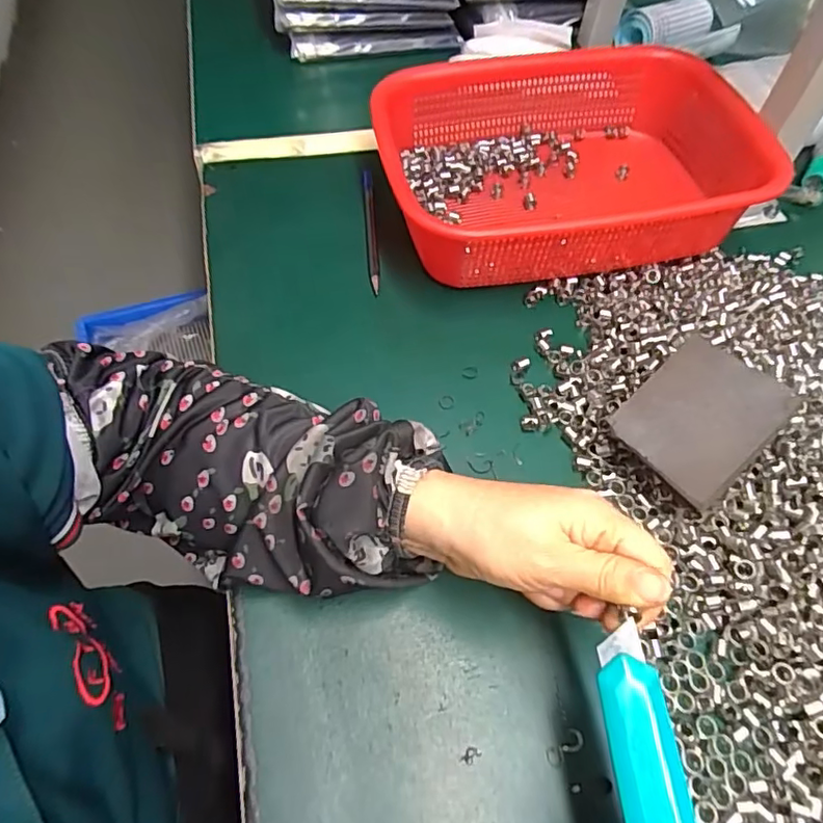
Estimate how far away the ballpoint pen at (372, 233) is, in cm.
47.1
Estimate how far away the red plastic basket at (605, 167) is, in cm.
46.6
